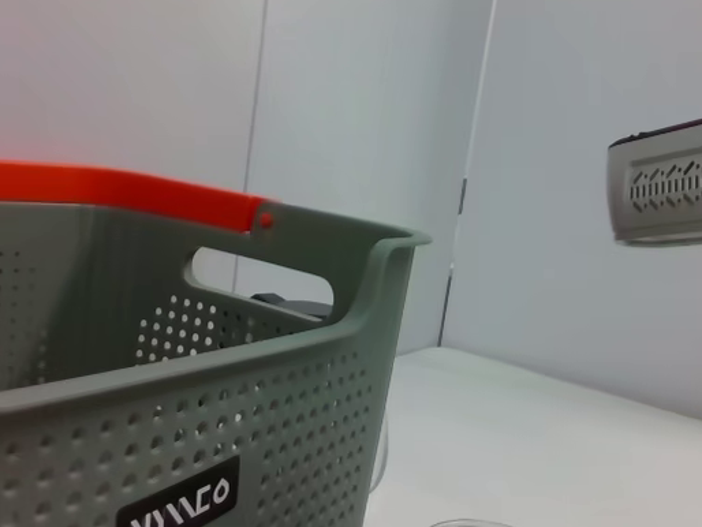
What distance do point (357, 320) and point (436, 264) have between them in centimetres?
62.1

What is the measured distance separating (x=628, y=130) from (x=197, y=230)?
1.807 ft

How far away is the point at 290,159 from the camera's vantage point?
0.71 meters

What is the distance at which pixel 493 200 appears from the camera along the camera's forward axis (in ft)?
3.19

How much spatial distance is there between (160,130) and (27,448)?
38.4 centimetres

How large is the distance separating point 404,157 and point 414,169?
2.6cm

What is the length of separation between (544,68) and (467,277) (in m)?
0.26

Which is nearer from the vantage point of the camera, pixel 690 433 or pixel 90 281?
pixel 90 281

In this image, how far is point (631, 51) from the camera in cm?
88.3

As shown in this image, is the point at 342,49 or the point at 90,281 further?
the point at 342,49

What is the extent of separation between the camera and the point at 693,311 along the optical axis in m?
0.86

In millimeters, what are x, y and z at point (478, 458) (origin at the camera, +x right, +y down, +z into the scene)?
(102, 156, 665)

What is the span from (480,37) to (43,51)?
56.9cm

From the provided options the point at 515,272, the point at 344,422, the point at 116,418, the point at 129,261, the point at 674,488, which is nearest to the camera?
the point at 116,418

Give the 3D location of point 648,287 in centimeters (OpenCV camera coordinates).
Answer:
(31.6, 2.5, 88.6)

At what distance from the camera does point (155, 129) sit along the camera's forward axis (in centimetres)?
58.2

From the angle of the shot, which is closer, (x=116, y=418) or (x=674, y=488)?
(x=116, y=418)

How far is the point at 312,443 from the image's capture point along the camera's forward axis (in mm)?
358

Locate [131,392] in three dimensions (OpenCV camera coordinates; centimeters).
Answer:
(-6.7, 3.9, 25.6)

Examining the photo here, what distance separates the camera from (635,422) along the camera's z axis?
815mm

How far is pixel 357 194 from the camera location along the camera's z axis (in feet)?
2.64

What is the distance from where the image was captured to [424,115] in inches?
34.59

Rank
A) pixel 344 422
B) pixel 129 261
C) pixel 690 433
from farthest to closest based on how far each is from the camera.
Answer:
pixel 690 433 > pixel 129 261 > pixel 344 422
